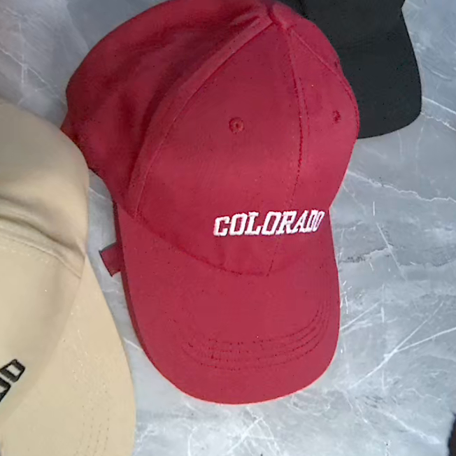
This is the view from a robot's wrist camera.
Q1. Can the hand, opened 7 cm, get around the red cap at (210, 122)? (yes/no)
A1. No.

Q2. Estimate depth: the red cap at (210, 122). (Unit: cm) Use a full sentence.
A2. The red cap at (210, 122) appears at a camera distance of 26.2 cm.

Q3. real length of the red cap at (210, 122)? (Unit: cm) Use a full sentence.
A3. Along its longest axis, the red cap at (210, 122) measures 25.3 cm.

